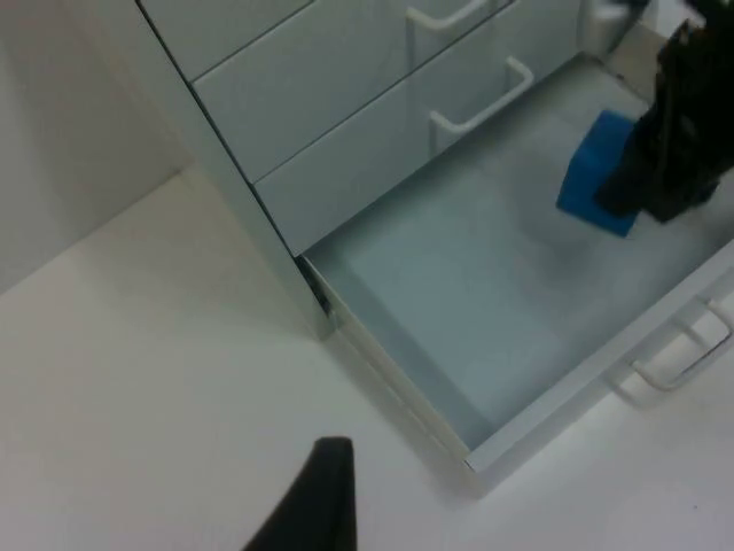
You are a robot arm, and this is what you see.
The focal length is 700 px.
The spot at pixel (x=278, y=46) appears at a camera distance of 357 millimeters.
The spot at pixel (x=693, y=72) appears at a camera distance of 354 millimeters.
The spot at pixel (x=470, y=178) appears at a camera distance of 587 millimeters.
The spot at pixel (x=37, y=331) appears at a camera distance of 613 millimeters.
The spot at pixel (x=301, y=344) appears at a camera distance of 542 millimeters.
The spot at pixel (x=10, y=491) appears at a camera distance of 533 millimeters.
